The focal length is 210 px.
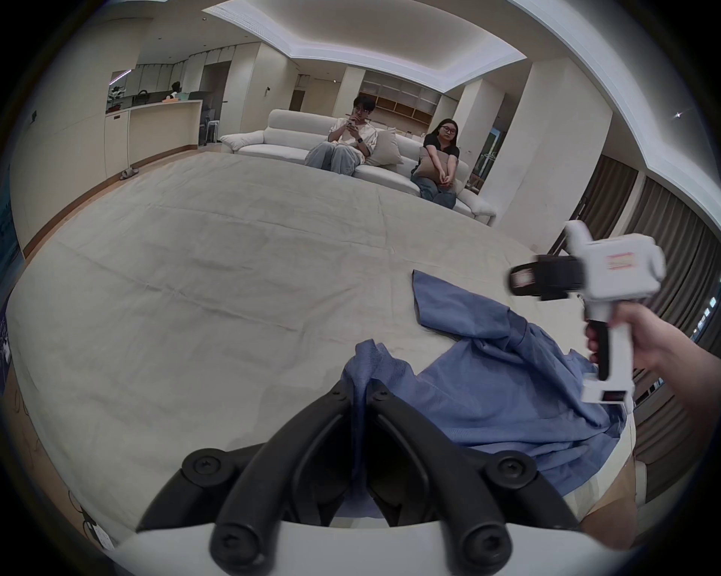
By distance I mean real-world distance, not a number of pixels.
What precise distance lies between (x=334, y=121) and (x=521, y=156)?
1890 mm

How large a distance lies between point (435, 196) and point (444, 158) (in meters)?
0.521

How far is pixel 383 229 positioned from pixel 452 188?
154.1 cm

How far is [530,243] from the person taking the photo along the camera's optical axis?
1.667m

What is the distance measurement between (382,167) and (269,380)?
7.239ft

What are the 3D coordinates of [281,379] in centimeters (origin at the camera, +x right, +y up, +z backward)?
(-7.3, -8.3, -17.6)

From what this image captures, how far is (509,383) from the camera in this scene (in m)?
0.198

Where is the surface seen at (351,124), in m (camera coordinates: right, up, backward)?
(-0.087, 1.505, -1.567)

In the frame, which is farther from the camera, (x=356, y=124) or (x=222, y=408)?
(x=356, y=124)

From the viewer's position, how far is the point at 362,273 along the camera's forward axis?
1.058ft

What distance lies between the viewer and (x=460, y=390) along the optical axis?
0.182 metres

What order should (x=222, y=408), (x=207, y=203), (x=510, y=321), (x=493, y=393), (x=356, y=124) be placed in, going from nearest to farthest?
(x=222, y=408) → (x=493, y=393) → (x=510, y=321) → (x=207, y=203) → (x=356, y=124)

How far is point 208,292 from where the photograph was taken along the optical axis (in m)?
0.215

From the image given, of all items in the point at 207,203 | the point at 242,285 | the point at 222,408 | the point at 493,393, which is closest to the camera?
the point at 222,408

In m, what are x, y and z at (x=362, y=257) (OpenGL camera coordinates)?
(0.003, 0.054, -0.355)

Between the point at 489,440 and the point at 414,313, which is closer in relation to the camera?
the point at 489,440

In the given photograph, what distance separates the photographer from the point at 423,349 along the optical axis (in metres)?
0.247

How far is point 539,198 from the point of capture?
1360 millimetres

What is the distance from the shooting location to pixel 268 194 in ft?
1.505

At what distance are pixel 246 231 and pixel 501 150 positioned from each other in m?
2.455

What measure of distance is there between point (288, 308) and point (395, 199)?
0.613 meters

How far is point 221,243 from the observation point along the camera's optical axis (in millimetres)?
283

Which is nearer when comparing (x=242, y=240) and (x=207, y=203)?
(x=242, y=240)
